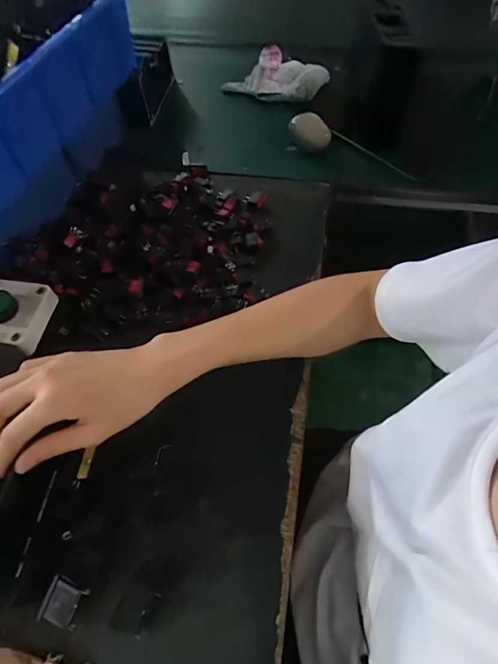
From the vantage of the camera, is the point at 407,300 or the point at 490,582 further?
the point at 407,300

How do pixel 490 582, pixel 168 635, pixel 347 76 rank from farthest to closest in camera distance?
pixel 347 76 → pixel 168 635 → pixel 490 582

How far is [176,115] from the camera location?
1.789 ft

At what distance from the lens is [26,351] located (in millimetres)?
357

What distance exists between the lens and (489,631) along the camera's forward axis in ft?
0.548

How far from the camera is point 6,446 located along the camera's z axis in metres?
0.275

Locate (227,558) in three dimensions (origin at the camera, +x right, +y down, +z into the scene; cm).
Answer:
(-1.7, 18.0, 32.4)

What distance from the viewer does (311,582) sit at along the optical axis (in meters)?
0.407

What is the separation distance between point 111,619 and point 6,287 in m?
0.298

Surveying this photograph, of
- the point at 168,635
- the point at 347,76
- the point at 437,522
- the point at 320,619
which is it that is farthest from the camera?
the point at 347,76

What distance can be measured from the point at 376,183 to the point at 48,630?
547 mm

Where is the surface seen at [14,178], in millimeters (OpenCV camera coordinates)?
(-212, -139, 369)

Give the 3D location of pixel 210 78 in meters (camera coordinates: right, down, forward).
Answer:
(-0.055, -0.369, 0.593)

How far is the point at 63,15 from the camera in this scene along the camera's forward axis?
357 millimetres

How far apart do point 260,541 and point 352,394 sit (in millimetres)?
790

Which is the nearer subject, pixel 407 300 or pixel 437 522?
pixel 437 522

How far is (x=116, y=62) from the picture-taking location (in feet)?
1.402

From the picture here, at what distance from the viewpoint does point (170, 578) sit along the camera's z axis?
12.21 inches

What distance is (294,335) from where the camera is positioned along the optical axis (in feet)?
1.164

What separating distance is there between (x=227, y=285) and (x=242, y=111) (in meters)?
0.284

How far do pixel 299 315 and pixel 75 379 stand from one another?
0.601 ft

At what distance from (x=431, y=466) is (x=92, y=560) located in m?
0.252

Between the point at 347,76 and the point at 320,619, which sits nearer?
the point at 320,619
